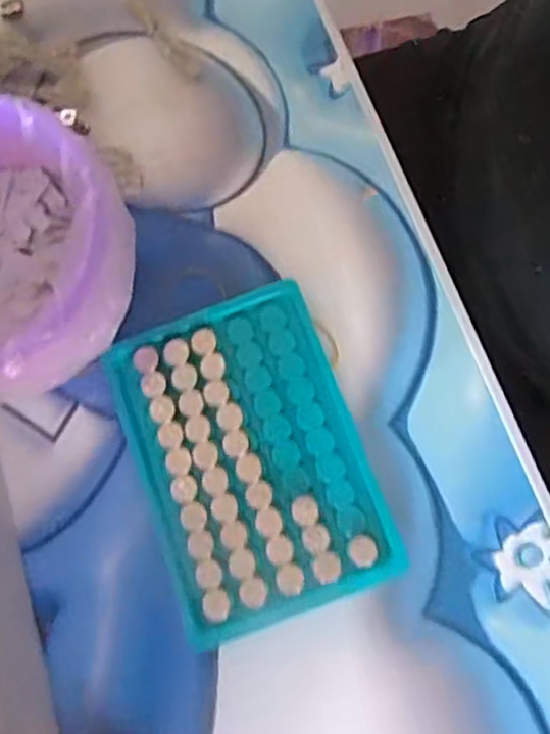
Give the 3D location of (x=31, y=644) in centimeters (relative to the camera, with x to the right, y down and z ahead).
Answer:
(-10.3, 11.5, 30.5)

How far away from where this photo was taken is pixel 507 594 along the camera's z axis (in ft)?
0.999

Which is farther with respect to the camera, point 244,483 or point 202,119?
point 202,119

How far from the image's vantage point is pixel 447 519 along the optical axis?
0.309 meters

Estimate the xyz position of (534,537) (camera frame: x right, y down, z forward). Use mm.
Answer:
(108, 69, 306)

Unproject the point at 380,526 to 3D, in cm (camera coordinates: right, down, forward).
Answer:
(4.3, 6.4, 29.9)

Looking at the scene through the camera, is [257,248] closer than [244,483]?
No

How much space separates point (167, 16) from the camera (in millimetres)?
345

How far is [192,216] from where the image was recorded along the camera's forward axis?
0.333 meters

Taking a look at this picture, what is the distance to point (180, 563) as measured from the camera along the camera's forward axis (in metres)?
0.299

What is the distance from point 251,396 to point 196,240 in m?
0.082

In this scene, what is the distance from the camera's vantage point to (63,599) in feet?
1.033

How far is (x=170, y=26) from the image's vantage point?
34.5 centimetres

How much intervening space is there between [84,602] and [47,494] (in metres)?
0.049

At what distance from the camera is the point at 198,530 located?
0.979 ft

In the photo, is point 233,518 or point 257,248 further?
point 257,248

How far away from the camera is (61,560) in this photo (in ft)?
1.039

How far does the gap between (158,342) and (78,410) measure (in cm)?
5.1

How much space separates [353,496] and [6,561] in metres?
0.151

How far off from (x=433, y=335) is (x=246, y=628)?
149mm

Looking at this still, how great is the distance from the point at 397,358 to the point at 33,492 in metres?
0.174
